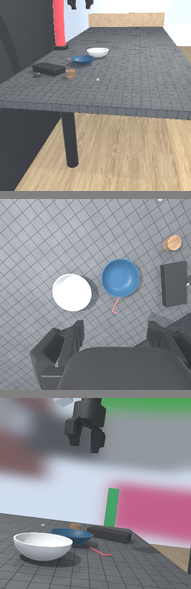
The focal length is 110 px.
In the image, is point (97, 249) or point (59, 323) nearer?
point (97, 249)

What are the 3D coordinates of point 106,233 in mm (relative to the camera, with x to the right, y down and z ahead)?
(31, -160, 292)

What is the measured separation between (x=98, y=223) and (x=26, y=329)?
388 millimetres

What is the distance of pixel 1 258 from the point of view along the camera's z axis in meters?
0.329

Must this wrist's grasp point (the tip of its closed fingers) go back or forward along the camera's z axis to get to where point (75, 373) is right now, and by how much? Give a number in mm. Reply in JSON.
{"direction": "back", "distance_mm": 72}

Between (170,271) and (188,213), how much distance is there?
15.2cm

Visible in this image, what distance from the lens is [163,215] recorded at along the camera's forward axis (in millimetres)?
270

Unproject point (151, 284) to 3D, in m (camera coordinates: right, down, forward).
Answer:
(0.168, -0.029, 0.318)

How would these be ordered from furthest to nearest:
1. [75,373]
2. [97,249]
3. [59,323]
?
1. [59,323]
2. [97,249]
3. [75,373]

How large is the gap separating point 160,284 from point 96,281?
190mm

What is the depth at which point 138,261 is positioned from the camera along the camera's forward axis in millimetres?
304

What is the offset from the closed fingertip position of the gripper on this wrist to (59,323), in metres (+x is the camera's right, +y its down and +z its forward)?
(-0.137, 0.057, 0.253)

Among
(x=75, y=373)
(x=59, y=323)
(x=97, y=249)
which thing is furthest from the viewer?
(x=59, y=323)

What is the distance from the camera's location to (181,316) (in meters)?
0.337

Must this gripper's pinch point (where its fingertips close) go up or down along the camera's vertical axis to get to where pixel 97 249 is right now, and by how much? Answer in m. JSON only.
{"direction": "up", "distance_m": 0.159}

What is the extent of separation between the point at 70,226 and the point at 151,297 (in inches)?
11.90

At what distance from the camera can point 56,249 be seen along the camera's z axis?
1.025 feet

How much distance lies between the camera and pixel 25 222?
0.301 meters

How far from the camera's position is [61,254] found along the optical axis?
31.5 cm

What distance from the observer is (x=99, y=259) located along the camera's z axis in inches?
12.21

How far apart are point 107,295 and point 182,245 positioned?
251 millimetres

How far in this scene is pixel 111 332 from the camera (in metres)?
0.368

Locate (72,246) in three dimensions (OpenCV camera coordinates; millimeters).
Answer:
(-60, -129, 307)

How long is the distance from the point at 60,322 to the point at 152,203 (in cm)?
41.9
